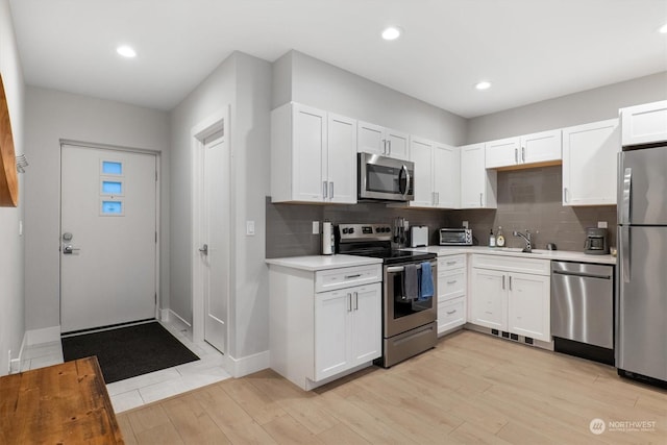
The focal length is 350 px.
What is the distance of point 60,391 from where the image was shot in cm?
130

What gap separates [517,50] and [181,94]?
3375 millimetres

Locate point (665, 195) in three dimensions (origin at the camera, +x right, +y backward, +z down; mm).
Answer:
(2474, -2619, -202)

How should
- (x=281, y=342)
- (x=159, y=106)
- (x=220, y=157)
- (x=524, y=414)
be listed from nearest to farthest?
(x=524, y=414) < (x=281, y=342) < (x=220, y=157) < (x=159, y=106)

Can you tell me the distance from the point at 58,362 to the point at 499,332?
4332 millimetres

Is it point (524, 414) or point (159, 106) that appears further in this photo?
point (159, 106)

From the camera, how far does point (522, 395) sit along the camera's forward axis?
2.58 m

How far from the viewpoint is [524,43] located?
9.42 ft

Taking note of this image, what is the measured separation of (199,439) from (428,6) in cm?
313

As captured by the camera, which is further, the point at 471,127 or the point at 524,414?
the point at 471,127

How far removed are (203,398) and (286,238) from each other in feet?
4.60

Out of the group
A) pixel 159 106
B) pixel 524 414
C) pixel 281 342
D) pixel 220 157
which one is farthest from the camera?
pixel 159 106

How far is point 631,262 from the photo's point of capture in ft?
9.09

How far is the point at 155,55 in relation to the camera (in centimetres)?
304

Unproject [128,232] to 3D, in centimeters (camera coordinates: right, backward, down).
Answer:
(-252, -432, 13)

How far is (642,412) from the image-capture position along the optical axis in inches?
93.3

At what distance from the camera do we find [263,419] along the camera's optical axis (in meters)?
2.28

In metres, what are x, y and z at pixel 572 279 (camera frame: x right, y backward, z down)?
(2.22, -3.26, 0.53)

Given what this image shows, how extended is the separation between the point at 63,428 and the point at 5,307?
1818 mm

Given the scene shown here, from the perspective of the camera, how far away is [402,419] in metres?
2.28

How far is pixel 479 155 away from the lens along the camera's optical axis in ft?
14.4

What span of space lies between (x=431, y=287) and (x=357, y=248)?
814mm

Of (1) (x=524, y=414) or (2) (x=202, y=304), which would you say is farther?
(2) (x=202, y=304)
